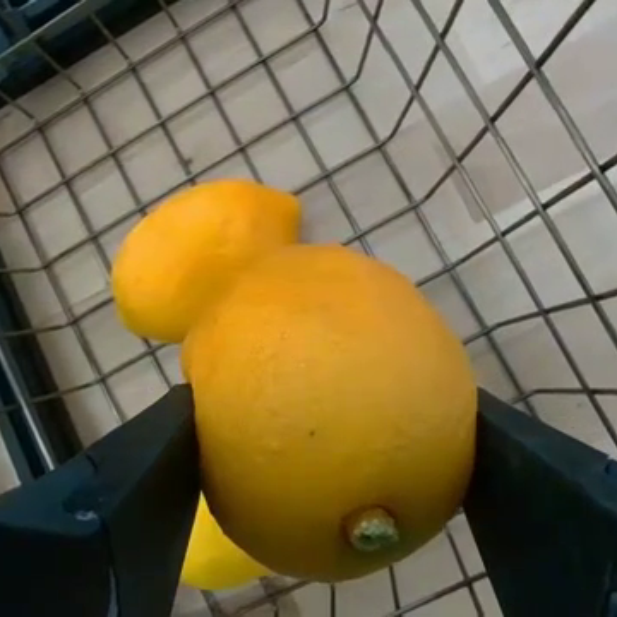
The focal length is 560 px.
Since the fruit at column 324, row 360 won't move, the lemon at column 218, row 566 must go to the right in the image to meet it.
toward the lemon, the camera-relative depth direction for the fruit at column 324, row 360: farther
Toward the fruit at column 324, row 360, the lemon must move in the image in this vertical direction: up.
